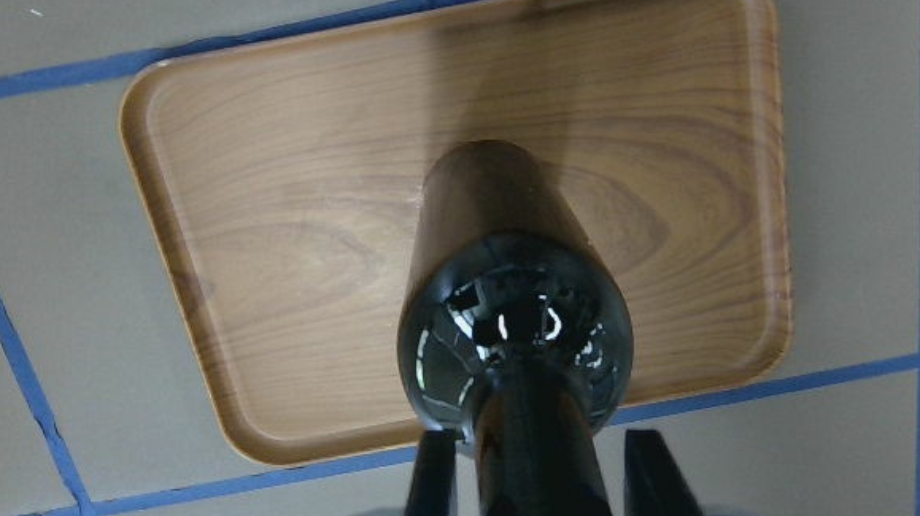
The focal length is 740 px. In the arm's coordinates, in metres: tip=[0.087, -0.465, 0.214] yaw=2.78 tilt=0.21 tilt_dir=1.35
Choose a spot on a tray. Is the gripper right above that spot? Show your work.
Tray: pixel (282, 154)
Spot straight below the gripper: (493, 190)
Gap right in the picture ≈ -0.103 m
Gap up in the picture ≈ 0.021 m
Picture right, in the arm's axes = (cos(yaw), sin(yaw)) = (cos(2.78), sin(2.78)) = (-0.935, 0.354)
Picture up, in the arm's axes = (-sin(yaw), cos(yaw)) = (-0.354, -0.935)
Move = gap right × picture right + gap up × picture up = -0.103 × (-0.935, 0.354) + 0.021 × (-0.354, -0.935) = (0.089, -0.056) m
Target = tip + move = (0.087, -0.465) + (0.089, -0.056) = (0.176, -0.521) m
Distance to move = √(0.089² + (-0.056)²) = 0.105 m
Lined up (within 0.02 m)? 0.105 ≥ 0.02, so no
